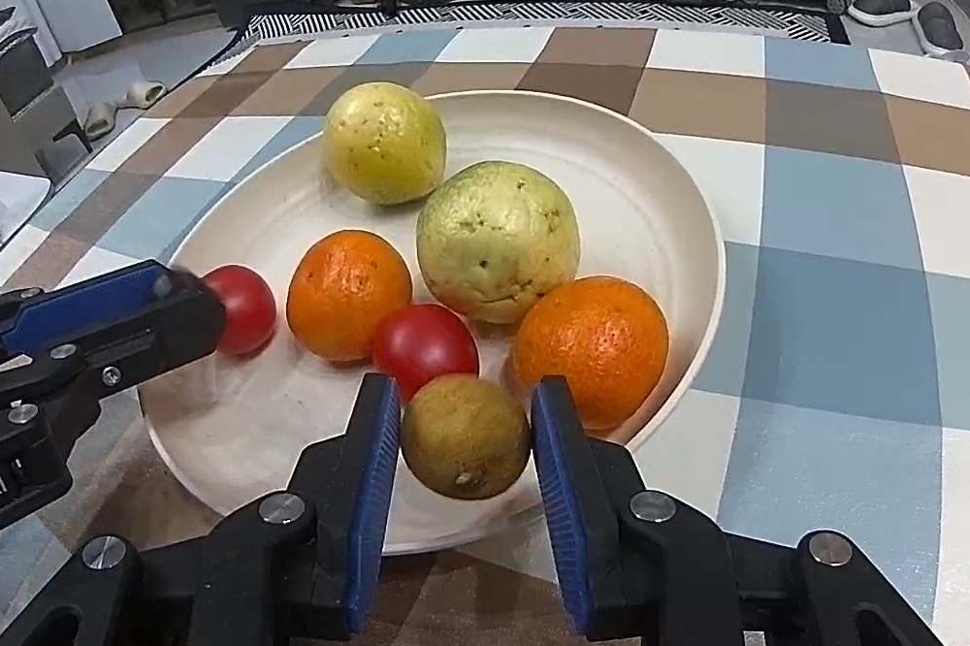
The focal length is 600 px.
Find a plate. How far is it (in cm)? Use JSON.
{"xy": [233, 427], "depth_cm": 17.9}
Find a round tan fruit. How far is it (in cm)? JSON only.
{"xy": [465, 431], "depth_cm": 11.1}
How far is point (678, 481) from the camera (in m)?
0.14
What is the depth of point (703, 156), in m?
0.23
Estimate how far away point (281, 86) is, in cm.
39.0
